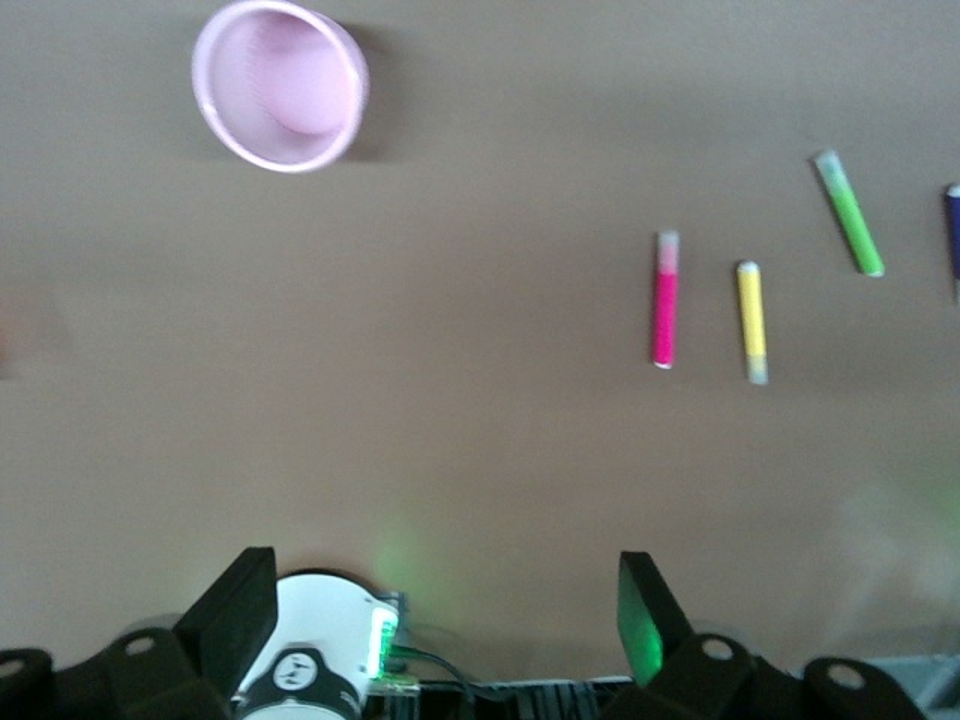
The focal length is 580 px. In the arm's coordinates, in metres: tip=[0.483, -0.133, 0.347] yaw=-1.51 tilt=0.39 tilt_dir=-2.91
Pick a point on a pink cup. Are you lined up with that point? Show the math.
Pink cup: pixel (281, 78)
Going straight down, the gripper lands at: (438, 246)
Error right in the image ~ -0.104 m
Error up in the image ~ 0.128 m
Image right, in the arm's axes = (cos(yaw), sin(yaw)) = (cos(-1.51), sin(-1.51)) = (0.061, -0.998)
Image up, in the arm's axes = (-sin(yaw), cos(yaw)) = (0.998, 0.061)
Move = error right * image right + error up * image up = -0.104 * (0.061, -0.998) + 0.128 * (0.998, 0.061) = (0.121, 0.112) m
New position = tip + move = (0.483, -0.133) + (0.121, 0.112) = (0.604, -0.021) m
Length of the move = sqrt(0.121**2 + 0.112**2) = 0.165 m
Lined up (within 0.02 m)? 0.165 >= 0.02, so no
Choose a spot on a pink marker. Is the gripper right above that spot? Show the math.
Pink marker: pixel (668, 240)
Going straight down, the gripper lands at: (438, 246)
Error right in the image ~ 0.194 m
Error up in the image ~ -0.002 m
Image right, in the arm's axes = (cos(yaw), sin(yaw)) = (cos(-1.51), sin(-1.51)) = (0.061, -0.998)
Image up, in the arm's axes = (-sin(yaw), cos(yaw)) = (0.998, 0.061)
Move = error right * image right + error up * image up = 0.194 * (0.061, -0.998) + (-0.002) * (0.998, 0.061) = (0.010, -0.194) m
New position = tip + move = (0.483, -0.133) + (0.010, -0.194) = (0.493, -0.327) m
Length of the move = sqrt(0.010**2 + (-0.194)**2) = 0.194 m
Lined up (within 0.02 m)? 0.194 >= 0.02, so no
